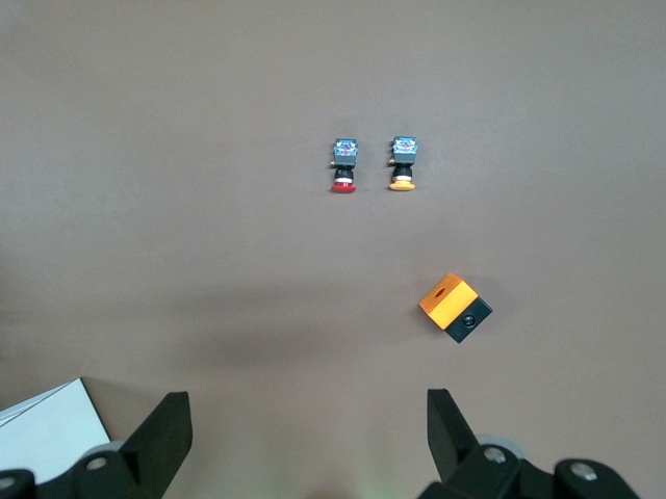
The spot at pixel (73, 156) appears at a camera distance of 0.646 m.
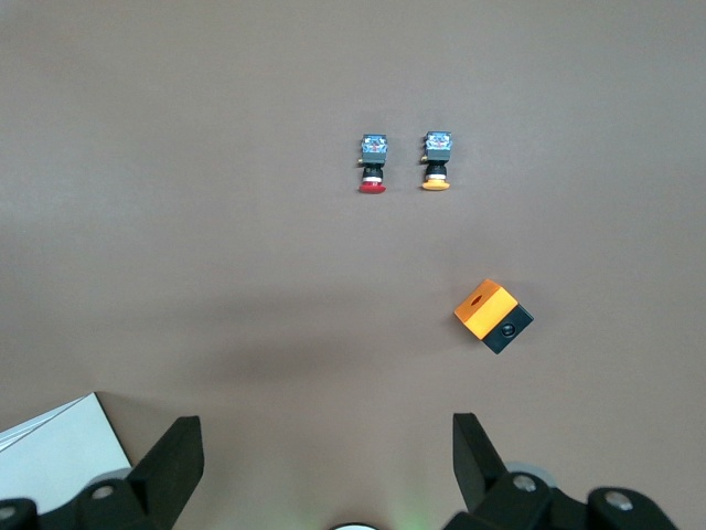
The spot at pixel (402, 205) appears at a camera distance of 0.636 m.
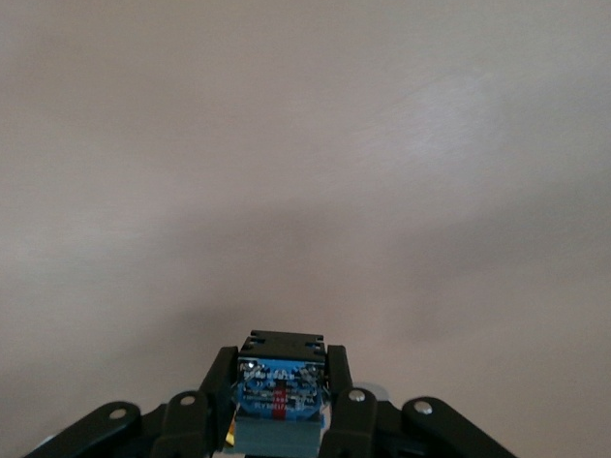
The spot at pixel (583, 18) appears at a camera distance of 0.273 m.
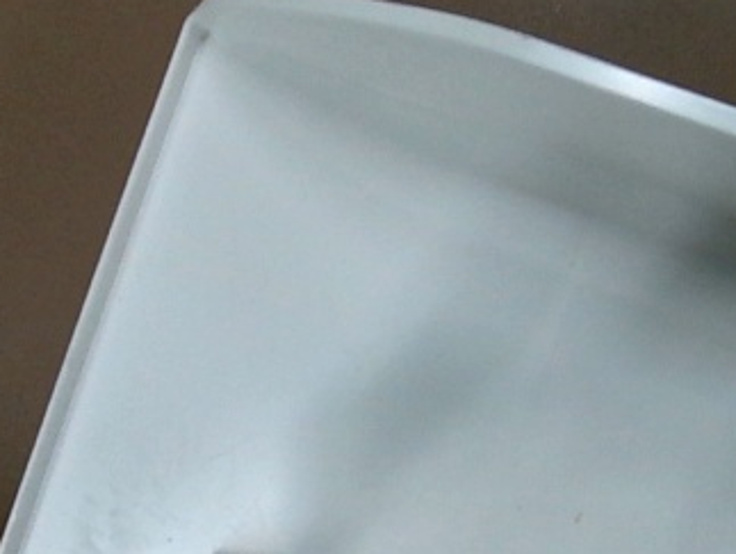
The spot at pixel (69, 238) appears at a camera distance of 0.295 m.
